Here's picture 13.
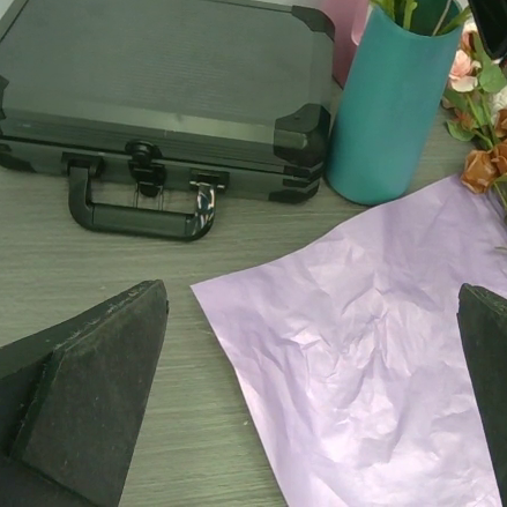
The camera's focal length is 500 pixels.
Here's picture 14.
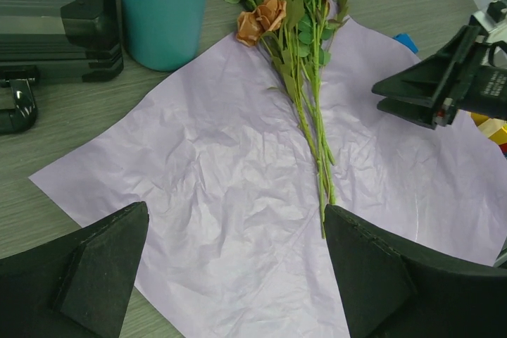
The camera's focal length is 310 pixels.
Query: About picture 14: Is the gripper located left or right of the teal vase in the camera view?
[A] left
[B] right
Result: [B]
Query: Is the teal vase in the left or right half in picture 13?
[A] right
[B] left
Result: [A]
